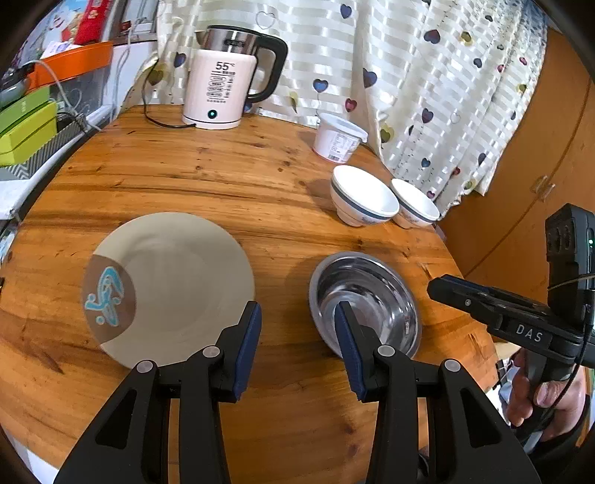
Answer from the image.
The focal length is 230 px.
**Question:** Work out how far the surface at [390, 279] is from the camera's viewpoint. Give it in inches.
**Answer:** Roughly 9.6 inches.

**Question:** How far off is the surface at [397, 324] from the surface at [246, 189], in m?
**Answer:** It's about 0.268 meters.

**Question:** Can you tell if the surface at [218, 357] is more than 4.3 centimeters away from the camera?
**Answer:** yes

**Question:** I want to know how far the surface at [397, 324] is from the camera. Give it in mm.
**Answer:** 226 millimeters.

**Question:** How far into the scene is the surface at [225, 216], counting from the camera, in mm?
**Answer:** Estimated at 269 millimeters.

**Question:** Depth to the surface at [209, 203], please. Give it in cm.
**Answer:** Maybe 27.5 centimeters.

